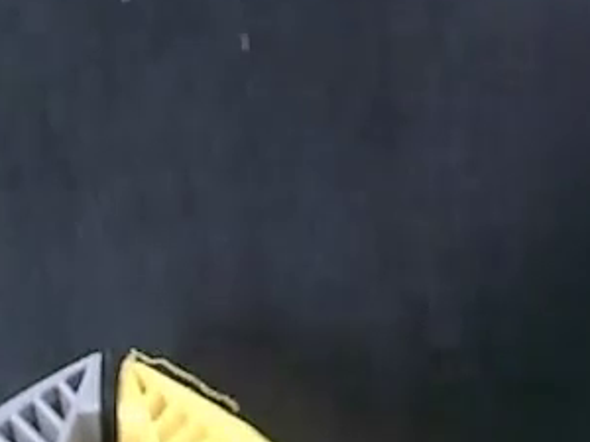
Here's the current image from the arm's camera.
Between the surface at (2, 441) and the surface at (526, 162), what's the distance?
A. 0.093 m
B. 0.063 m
A.

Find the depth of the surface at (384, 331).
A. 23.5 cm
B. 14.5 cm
B.

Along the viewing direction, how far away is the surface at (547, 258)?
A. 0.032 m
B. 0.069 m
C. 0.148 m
C.

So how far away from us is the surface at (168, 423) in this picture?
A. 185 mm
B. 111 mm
B.

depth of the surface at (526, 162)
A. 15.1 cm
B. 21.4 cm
A.

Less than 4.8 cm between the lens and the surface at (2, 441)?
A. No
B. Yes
A.

